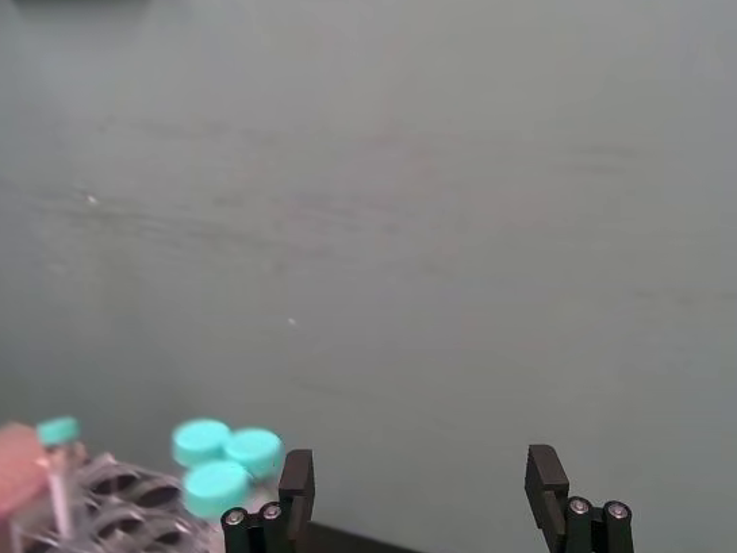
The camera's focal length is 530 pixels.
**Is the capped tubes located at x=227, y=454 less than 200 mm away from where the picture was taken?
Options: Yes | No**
No

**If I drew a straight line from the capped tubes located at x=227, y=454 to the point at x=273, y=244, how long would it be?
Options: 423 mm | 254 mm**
423 mm

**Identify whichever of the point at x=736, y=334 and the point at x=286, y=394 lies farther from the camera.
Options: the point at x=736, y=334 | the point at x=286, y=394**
the point at x=286, y=394

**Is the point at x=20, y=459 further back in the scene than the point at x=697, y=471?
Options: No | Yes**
No

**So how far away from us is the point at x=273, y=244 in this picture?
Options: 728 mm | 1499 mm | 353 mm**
728 mm

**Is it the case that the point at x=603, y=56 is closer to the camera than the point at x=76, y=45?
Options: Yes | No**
Yes

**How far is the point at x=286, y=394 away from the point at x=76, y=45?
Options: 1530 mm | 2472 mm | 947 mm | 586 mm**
586 mm

